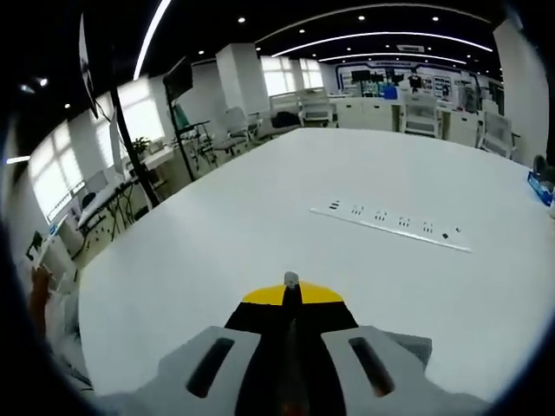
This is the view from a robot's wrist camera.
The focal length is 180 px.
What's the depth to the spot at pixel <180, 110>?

The depth is 133.1 cm.

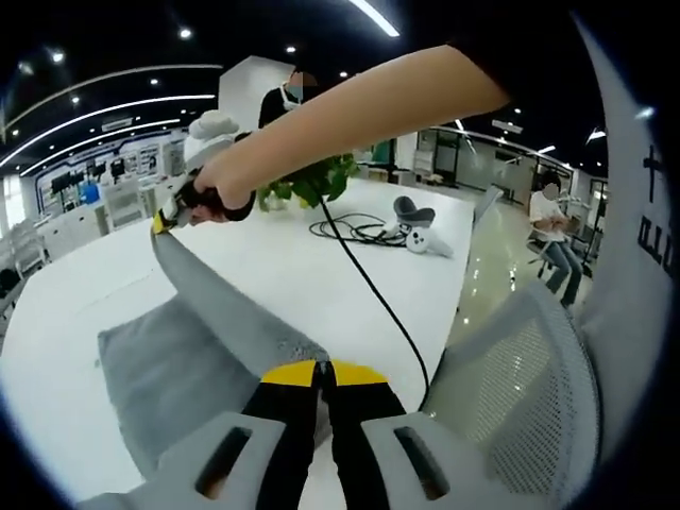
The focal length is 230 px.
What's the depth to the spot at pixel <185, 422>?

The depth is 16.2 cm.

